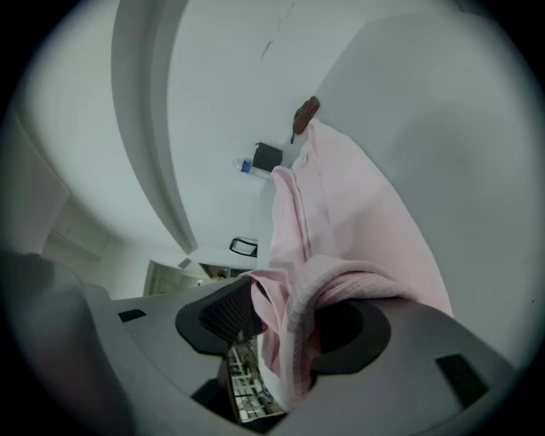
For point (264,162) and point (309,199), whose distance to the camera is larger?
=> point (264,162)
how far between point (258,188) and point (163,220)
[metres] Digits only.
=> 0.887
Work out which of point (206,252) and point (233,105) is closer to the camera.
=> point (233,105)
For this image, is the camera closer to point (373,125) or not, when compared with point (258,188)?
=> Yep.
